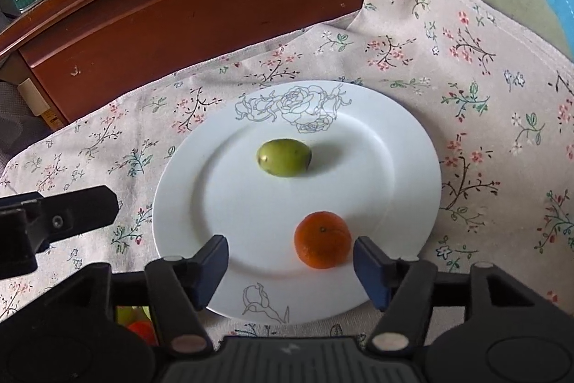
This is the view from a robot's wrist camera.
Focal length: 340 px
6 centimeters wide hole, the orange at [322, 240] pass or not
Yes.
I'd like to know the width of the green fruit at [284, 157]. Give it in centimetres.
2.6 centimeters.
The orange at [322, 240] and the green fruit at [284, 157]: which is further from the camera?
The green fruit.
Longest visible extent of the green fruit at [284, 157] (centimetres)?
3.8 centimeters.
